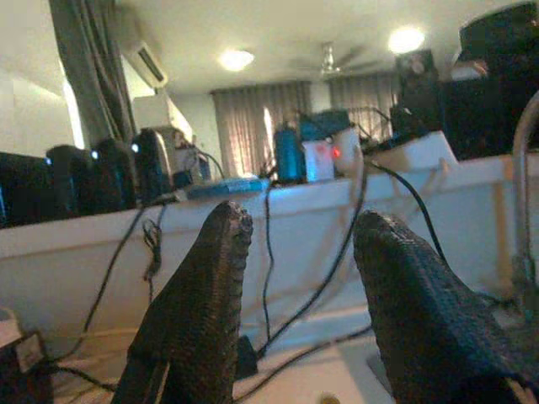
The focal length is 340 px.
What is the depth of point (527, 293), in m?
0.455
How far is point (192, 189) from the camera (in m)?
0.432
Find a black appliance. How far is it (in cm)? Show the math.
Pixel: (152, 157)
Opposite edges: (136, 167), (171, 163)
Size in the image = sqrt((171 - 136)^2 + (167 - 163)^2) = 35 px
Physical size ≈ 5.4 cm
Distance from the camera = focal length * physical size / size in the image = 340 * 5.4 / 35 = 52.5 cm
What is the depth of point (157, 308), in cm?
6.7
